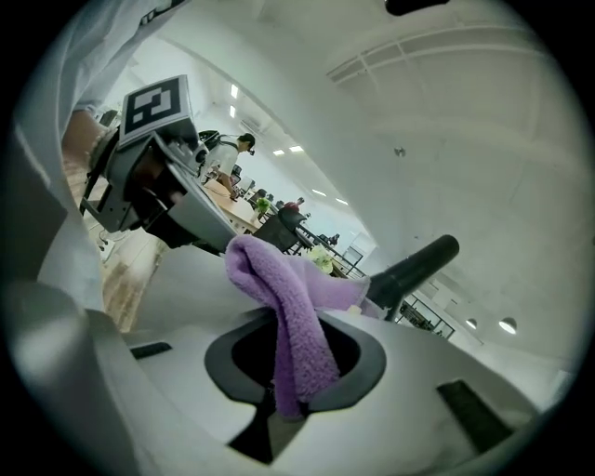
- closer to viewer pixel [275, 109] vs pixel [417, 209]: pixel [275, 109]
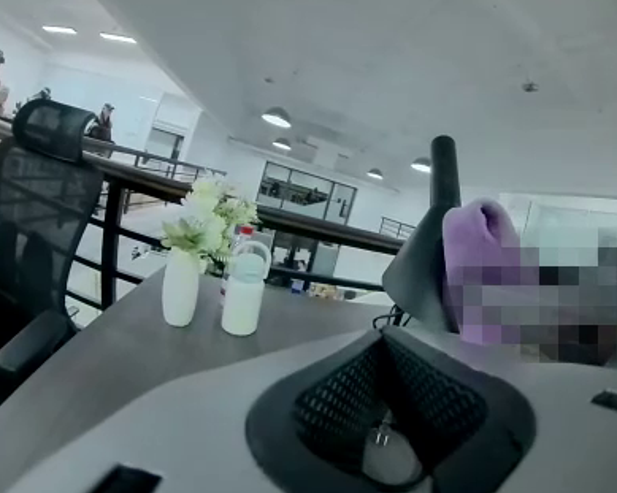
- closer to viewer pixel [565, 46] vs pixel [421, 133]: pixel [565, 46]
